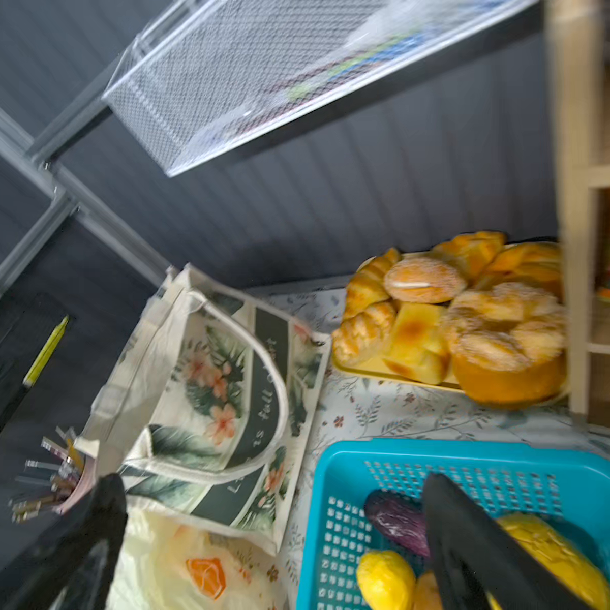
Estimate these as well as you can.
the dark eggplant gripper-relative location - right by 0.125m; down by 0.269m; forward by 0.167m
lateral correction for the turquoise basket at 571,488 - right
the turquoise basket forward offset from the jaw tips along the tool axis - 0.120m
left or right from the jaws to the plastic bag at 185,568 - left
the plastic bag at 185,568 height off gripper centerline, wrist view - down by 0.336m
